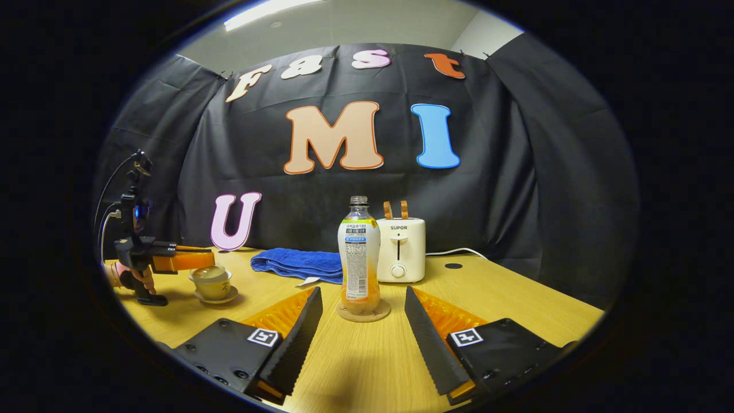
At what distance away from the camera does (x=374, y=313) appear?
263 millimetres

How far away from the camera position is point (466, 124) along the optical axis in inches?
23.13

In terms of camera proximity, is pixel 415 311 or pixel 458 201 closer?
pixel 415 311

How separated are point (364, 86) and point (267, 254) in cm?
81.0

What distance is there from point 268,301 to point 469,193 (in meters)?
0.711

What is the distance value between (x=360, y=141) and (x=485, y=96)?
65.9cm

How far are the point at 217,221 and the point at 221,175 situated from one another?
0.265 metres

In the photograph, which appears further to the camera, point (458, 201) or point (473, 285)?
point (458, 201)

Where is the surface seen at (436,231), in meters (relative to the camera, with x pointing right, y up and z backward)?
(0.256, -0.080, -0.626)

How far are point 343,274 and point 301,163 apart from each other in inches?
20.72

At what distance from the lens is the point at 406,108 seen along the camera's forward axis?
603mm

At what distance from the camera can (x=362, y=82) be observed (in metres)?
0.607

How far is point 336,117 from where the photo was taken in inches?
24.25

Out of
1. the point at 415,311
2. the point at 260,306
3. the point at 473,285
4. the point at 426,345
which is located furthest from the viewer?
the point at 473,285

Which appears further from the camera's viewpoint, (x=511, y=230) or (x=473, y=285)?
(x=511, y=230)

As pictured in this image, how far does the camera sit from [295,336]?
0.070m

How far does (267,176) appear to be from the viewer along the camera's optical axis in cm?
68.8

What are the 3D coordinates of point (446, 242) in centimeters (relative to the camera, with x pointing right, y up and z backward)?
(30.3, -13.0, -62.5)

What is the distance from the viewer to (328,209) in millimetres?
671

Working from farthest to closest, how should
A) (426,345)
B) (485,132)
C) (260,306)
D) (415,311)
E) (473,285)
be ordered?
1. (485,132)
2. (473,285)
3. (260,306)
4. (415,311)
5. (426,345)

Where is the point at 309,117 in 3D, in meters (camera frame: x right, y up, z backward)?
(-0.218, 0.419, -0.611)

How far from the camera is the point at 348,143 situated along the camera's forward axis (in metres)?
0.622

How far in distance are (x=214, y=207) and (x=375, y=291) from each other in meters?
0.930
